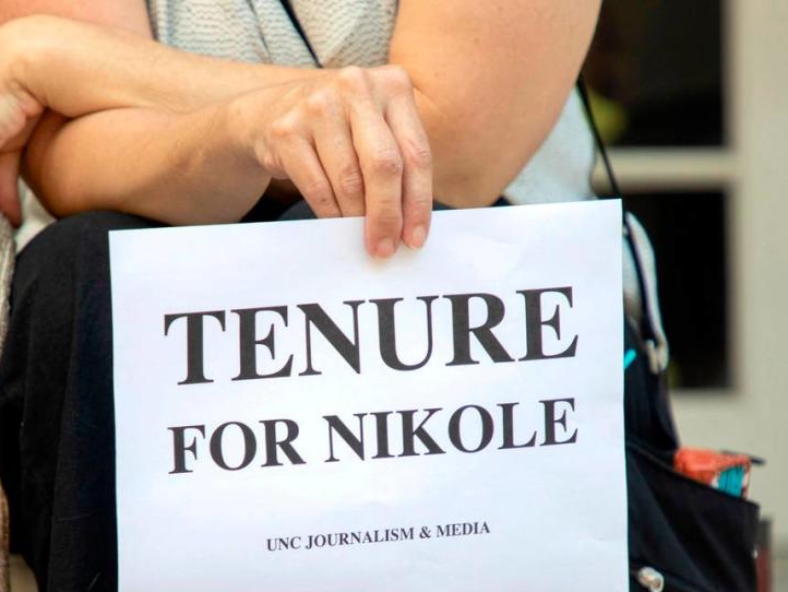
Question: How far into the scene is the black shoulder strap at (623, 212), counting from the camera? (in cm) A rough figure will do.
Answer: 107

